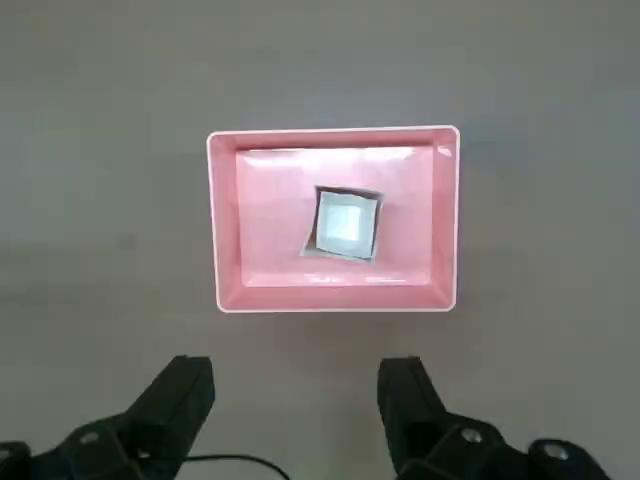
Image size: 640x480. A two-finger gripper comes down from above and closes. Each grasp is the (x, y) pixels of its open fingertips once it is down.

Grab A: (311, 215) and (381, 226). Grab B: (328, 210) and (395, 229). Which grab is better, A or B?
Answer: A

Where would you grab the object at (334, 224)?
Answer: [[311, 218], [380, 228]]

